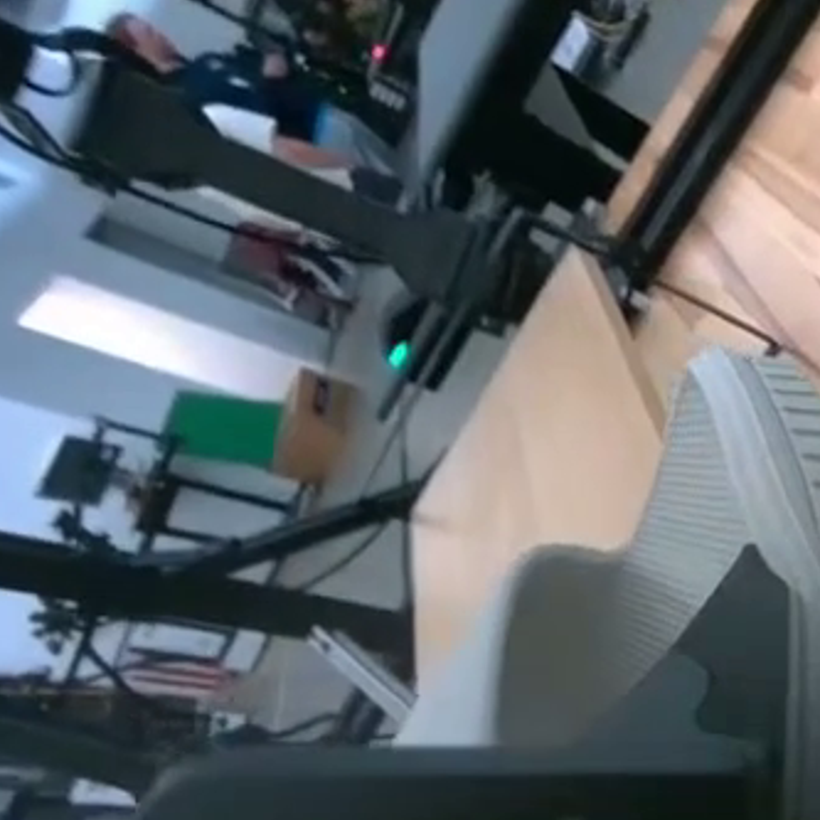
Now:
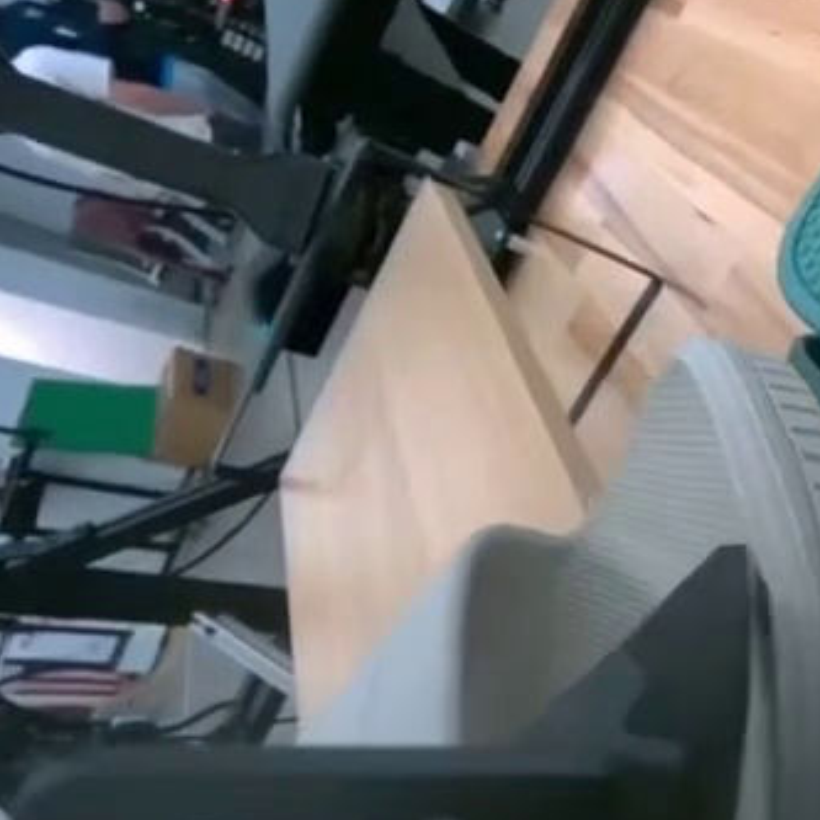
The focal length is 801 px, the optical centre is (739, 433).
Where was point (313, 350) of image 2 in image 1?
[435, 385]
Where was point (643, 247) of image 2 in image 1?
[763, 312]
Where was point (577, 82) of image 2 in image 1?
[706, 150]
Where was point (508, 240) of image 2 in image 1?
[631, 296]
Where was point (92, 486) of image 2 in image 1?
[219, 492]
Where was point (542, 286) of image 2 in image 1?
[663, 344]
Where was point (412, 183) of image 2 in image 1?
[544, 239]
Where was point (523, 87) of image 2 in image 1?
[652, 151]
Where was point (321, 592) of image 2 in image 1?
[448, 628]
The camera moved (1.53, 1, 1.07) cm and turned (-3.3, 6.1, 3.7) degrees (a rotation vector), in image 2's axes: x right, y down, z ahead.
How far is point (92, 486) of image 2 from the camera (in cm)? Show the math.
In image 1: (219, 492)
Lens distortion: too large to triangulate
Depth by eye ≈ 513.6 cm
